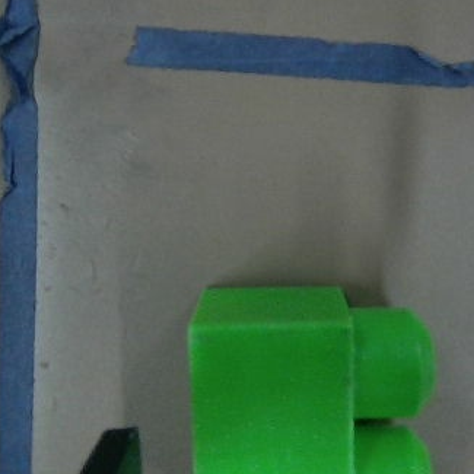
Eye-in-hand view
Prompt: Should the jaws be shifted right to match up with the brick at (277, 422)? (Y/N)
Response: N

